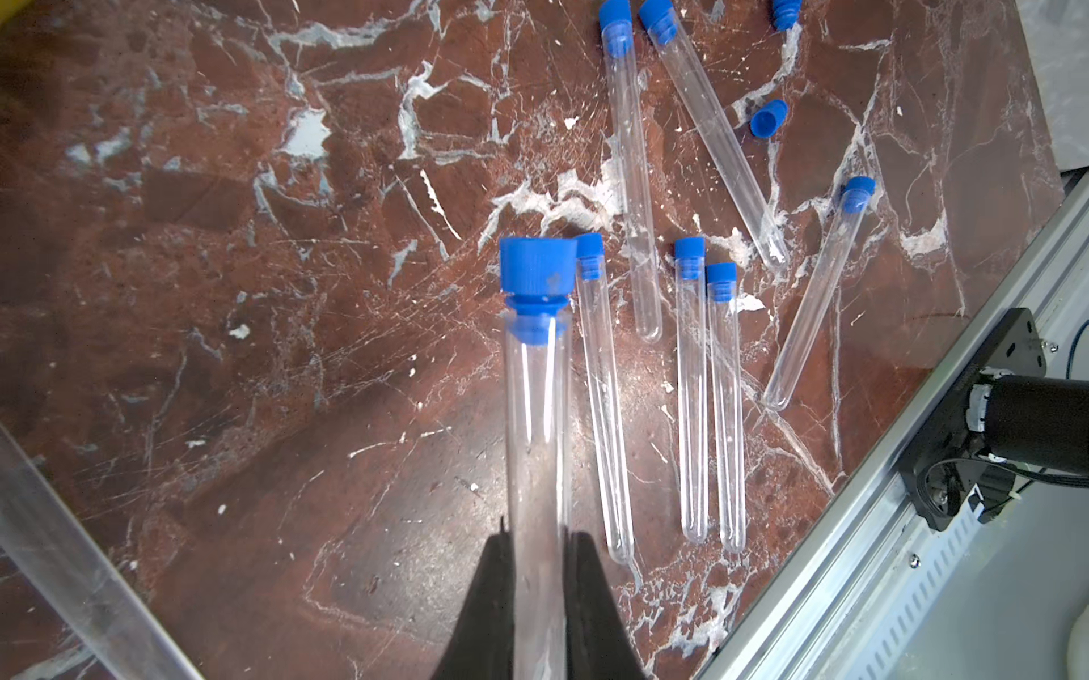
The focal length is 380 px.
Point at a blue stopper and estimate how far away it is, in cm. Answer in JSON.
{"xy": [773, 111], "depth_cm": 22.2}
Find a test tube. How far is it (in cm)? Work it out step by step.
Position in the image: (837, 244)
Edge pixels: (772, 408), (864, 177)
Apparent size = √((864 - 772)² + (408 - 177)²) = 249 px
Actual size ≈ 16.0 cm
Distance = focal length · actual size / apparent size = 380 · 16.0 / 249 = 24.4 cm
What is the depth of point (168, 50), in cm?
13.8
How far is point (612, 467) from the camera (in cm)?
20.6
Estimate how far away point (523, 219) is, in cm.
18.6
